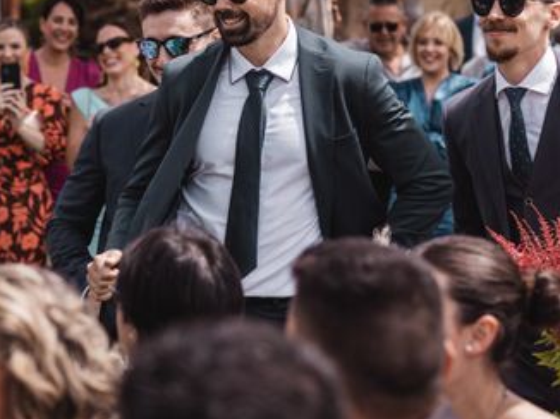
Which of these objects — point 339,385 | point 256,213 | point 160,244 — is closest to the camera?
point 339,385

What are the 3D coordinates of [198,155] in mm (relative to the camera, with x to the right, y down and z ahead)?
(-235, -156, 5642)

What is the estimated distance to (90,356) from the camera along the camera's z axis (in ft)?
11.1

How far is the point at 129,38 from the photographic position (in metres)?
9.01

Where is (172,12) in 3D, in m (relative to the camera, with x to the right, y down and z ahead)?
(-0.36, -0.65, 6.49)

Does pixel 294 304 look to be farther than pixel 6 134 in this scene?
No

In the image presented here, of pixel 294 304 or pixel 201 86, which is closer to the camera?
pixel 294 304

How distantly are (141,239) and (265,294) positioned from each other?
4.68 feet

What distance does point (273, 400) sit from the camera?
2.29m

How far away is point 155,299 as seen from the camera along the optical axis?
13.3ft

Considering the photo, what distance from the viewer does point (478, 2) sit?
5997 mm

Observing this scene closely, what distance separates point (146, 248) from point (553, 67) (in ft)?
7.29

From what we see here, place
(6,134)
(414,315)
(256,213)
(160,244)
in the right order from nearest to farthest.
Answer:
(414,315)
(160,244)
(256,213)
(6,134)

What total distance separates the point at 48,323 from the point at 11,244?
20.3 ft

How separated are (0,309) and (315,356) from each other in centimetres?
107

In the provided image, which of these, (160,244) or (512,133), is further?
(512,133)

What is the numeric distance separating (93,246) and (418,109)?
9.51 feet

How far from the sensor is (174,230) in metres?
4.14

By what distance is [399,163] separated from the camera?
222 inches

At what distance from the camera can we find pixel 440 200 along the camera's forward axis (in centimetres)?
567

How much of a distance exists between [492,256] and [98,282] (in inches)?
65.9

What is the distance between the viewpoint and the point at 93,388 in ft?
11.0

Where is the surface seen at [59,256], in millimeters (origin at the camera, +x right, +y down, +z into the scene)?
(-693, 148, 6138)
